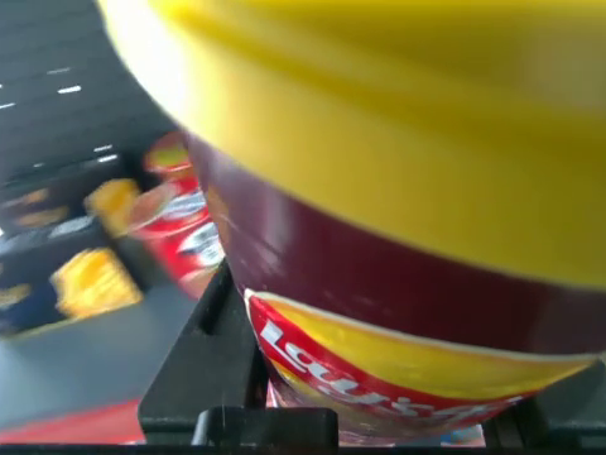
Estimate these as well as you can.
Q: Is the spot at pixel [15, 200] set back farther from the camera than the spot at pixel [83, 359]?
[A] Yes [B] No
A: A
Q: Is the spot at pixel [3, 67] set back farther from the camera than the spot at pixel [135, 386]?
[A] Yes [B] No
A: A
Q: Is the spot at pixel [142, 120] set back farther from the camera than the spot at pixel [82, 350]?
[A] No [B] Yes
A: B
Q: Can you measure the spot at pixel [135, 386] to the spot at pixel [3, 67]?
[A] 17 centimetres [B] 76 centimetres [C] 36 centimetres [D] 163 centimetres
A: C
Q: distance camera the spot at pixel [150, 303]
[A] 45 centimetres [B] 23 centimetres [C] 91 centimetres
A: A
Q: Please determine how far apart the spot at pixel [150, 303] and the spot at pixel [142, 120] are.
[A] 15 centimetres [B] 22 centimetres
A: B
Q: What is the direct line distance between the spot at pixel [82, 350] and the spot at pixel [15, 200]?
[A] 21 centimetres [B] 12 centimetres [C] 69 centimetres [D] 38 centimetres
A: A
